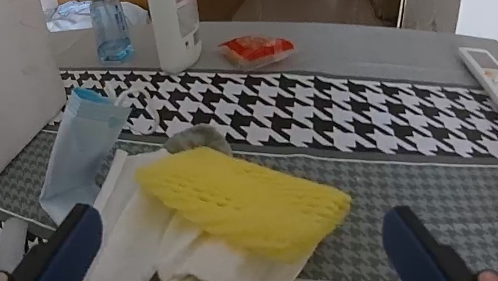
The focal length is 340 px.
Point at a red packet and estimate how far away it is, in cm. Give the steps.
Position in the image: (255, 49)
Endpoints: (222, 53), (292, 53)
Apparent span = 292 − 222 = 70 px
Physical span ≈ 8.4 cm
Depth = focal length × physical span / apparent span = 340 × 8.4 / 70 = 40.8 cm
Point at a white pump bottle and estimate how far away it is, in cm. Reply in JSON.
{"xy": [173, 9], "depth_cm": 34.8}
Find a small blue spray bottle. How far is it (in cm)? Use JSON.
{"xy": [109, 26], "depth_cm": 40.8}
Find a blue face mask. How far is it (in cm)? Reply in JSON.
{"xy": [83, 154], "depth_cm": 20.8}
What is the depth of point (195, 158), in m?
0.22
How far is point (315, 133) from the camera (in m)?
0.28
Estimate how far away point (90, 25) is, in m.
1.29
